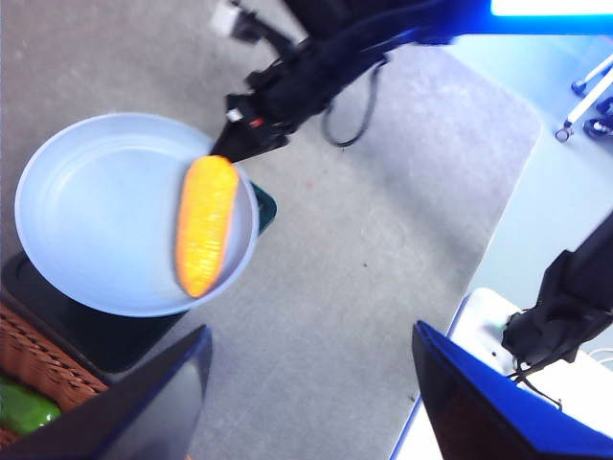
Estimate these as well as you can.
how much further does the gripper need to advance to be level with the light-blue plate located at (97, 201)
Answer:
29.9 cm
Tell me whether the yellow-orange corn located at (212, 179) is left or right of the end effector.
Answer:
left
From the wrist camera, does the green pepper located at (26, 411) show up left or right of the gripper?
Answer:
left
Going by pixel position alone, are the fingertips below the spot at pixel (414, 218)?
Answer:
yes
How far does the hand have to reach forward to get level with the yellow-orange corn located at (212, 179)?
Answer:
29.8 cm
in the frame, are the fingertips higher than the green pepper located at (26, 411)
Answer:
yes
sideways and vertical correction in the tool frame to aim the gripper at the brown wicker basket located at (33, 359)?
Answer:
left 23.1 cm and down 15.3 cm
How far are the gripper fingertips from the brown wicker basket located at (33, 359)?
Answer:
33.7 cm
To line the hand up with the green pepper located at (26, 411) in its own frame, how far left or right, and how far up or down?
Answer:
left 22.8 cm and down 18.4 cm
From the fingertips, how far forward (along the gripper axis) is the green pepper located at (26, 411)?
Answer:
16.7 cm
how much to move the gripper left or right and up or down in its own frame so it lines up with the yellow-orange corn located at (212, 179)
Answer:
left 9.7 cm and down 2.8 cm
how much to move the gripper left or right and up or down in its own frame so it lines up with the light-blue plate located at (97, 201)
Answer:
left 21.0 cm and down 5.1 cm
